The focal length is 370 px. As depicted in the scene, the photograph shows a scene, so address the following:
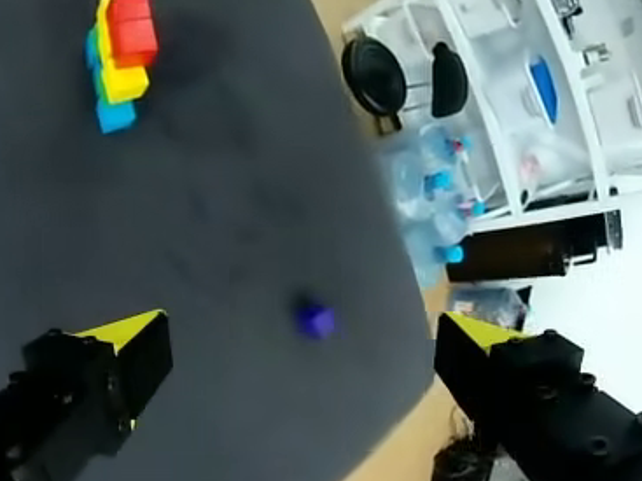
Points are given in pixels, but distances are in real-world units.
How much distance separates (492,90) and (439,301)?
1.096 meters

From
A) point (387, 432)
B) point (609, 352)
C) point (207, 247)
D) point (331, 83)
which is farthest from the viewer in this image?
point (609, 352)

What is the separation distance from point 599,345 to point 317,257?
2.260 m

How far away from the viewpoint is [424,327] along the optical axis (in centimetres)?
61.3

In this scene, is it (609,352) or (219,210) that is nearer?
(219,210)

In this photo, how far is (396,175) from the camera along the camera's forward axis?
1235 mm

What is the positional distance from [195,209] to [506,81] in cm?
131.7

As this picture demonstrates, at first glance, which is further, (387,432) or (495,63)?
(495,63)

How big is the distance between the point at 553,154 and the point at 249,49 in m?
1.674

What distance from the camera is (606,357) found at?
5.705 feet

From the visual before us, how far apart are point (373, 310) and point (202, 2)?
48.3 cm

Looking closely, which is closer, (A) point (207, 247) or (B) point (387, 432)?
(A) point (207, 247)

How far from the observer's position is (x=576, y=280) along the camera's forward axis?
1.784 metres

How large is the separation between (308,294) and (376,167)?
0.744ft

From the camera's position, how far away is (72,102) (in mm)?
285

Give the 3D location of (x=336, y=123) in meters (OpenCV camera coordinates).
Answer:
(0.023, -0.166, 0.508)

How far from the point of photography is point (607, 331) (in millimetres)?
1707

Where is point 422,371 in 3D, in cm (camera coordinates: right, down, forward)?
(17.6, 23.6, 60.9)

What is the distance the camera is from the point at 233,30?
0.404 m

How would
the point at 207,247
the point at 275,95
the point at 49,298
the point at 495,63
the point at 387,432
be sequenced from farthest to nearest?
the point at 495,63, the point at 387,432, the point at 275,95, the point at 207,247, the point at 49,298

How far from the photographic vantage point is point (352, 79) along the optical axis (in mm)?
1127

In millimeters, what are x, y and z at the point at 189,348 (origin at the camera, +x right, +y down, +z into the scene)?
(-135, 117, 359)

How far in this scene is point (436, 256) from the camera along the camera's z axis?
1.278m
